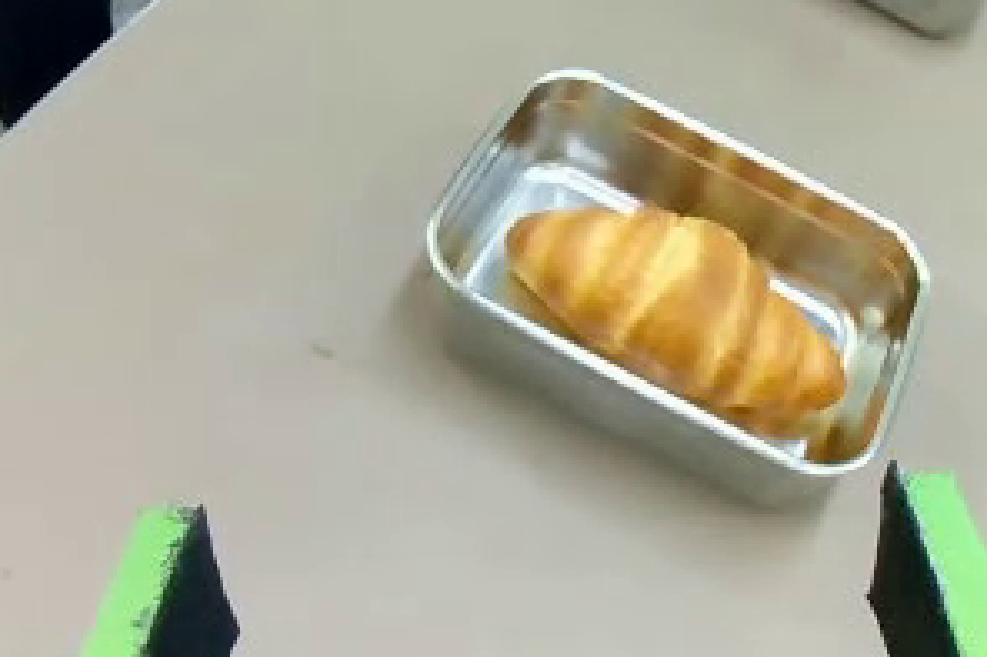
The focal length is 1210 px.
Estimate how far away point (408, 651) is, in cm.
39.1
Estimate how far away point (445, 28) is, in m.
0.57
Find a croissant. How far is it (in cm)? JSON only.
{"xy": [651, 288], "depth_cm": 45.7}
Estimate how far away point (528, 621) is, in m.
0.41
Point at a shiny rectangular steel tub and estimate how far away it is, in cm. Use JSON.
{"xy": [578, 145], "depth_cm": 50.7}
